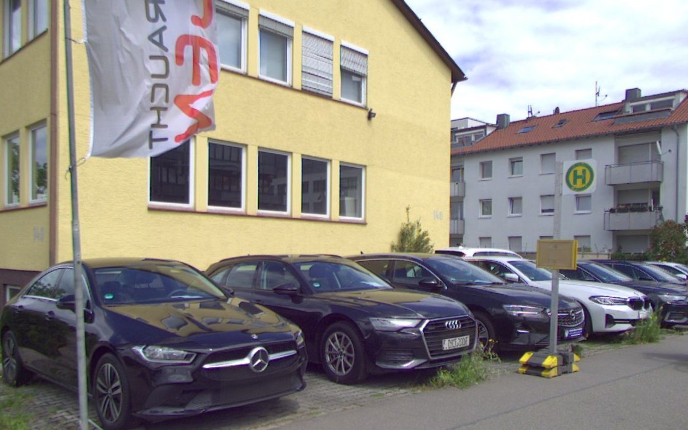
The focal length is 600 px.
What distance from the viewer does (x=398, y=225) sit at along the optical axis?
19.5 meters

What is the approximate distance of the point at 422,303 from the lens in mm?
6709

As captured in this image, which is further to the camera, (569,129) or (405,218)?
(569,129)

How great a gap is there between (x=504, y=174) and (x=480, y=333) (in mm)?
38656

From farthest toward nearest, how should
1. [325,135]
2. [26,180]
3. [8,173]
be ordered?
[325,135] > [8,173] > [26,180]

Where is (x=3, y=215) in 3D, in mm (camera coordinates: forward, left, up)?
(13406, 7917, -3)

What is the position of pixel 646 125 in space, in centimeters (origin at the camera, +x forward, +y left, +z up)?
(3755, -1782, 502)

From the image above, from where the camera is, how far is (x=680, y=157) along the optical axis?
36.5 metres

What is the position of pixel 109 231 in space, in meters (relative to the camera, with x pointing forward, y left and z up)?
(12.07, 4.85, -0.32)

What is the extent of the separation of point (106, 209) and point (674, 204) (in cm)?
3423

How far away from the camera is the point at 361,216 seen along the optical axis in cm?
1825

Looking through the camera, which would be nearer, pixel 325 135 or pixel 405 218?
pixel 325 135

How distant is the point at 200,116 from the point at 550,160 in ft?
131

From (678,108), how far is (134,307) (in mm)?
39912

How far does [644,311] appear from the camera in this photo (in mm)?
10187

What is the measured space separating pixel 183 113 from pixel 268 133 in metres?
10.2

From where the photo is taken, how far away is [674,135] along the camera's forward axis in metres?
36.8

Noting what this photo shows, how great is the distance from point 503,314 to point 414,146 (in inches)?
489

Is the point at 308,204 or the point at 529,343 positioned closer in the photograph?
the point at 529,343

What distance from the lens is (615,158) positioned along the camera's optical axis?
128 feet

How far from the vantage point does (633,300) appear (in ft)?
33.3

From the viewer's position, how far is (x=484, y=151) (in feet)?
149

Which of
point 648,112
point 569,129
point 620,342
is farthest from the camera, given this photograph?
point 569,129
